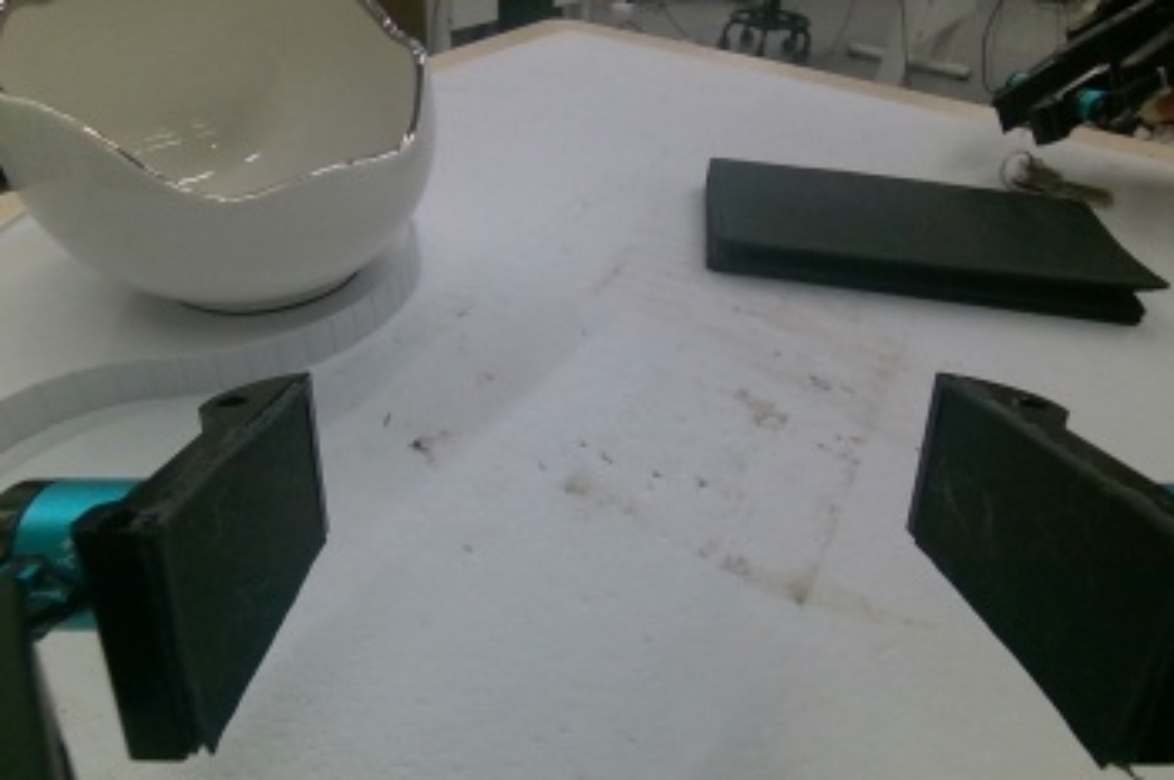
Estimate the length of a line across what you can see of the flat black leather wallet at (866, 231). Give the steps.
Real size ~ 19.2 cm
Edges: (705, 211), (1146, 267)
Apparent size = sqrt((1146 - 705)**2 + (267 - 211)**2) = 445 px
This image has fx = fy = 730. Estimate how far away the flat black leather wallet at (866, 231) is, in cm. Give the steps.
Distance from the camera = focal length * real size / apparent size = 730 * 19.2 / 445 = 31.5 cm
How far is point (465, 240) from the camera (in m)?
0.337
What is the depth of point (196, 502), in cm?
6.9
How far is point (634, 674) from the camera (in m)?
0.174
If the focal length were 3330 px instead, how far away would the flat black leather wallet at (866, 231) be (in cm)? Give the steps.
Distance from the camera = focal length * real size / apparent size = 3330 * 19.2 / 445 = 143.7 cm
